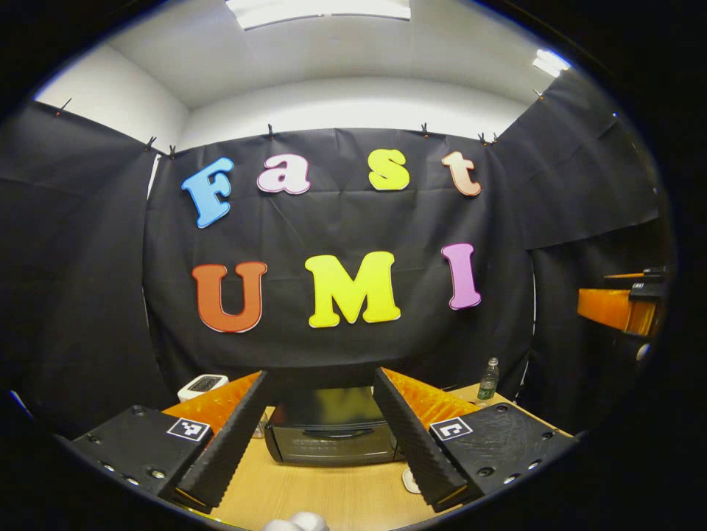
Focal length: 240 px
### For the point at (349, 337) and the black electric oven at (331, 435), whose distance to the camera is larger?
the point at (349, 337)

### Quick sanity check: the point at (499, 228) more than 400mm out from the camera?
yes

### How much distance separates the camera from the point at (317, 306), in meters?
0.800m

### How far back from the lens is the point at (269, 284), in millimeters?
802mm

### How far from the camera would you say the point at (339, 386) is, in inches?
29.0in

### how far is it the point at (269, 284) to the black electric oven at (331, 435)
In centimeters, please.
61.1cm

